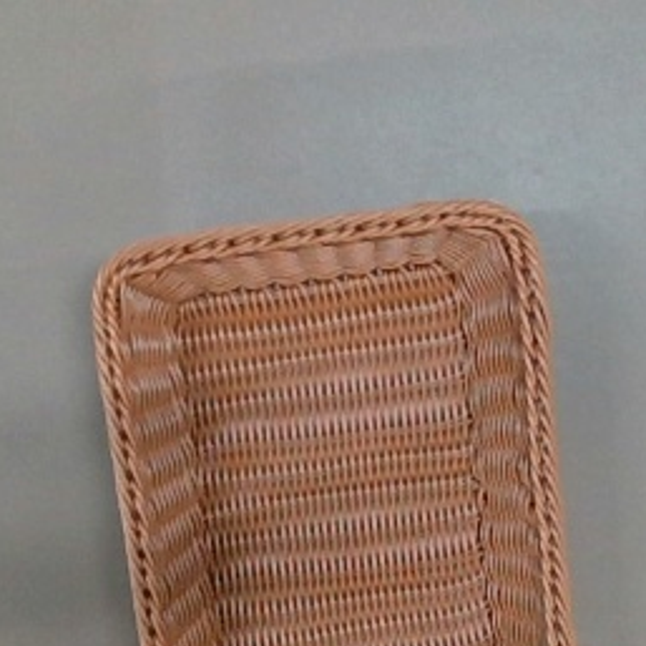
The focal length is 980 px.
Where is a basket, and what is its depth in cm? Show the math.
Location: (328, 400)
Edges: (127, 540), (556, 487)
Span in pixels = sqrt((556 - 127)^2 + (540 - 487)^2) = 432 px
Actual span: about 24.2 cm
Distance from the camera = focal length * actual span / span in pixels = 980 * 24.2 / 432 = 54.9 cm
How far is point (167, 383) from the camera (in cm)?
57.1
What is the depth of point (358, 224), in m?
0.533
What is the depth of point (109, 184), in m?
0.572
